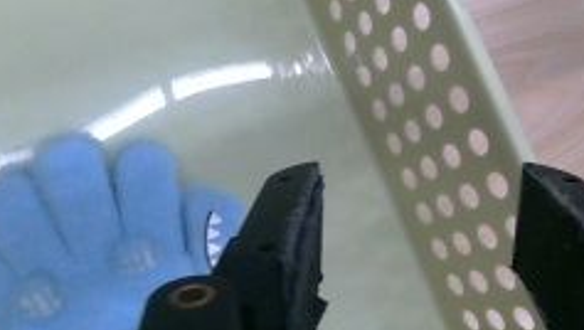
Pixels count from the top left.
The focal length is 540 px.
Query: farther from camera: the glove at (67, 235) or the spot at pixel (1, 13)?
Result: the spot at pixel (1, 13)
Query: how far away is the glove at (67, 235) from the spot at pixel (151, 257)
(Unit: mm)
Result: 26 mm
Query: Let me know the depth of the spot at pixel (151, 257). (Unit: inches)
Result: 7.1 in
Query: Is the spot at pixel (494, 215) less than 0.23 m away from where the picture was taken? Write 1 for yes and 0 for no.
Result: 1
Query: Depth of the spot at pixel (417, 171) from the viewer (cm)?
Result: 20.3 cm
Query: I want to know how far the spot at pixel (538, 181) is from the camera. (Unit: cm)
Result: 8.7 cm
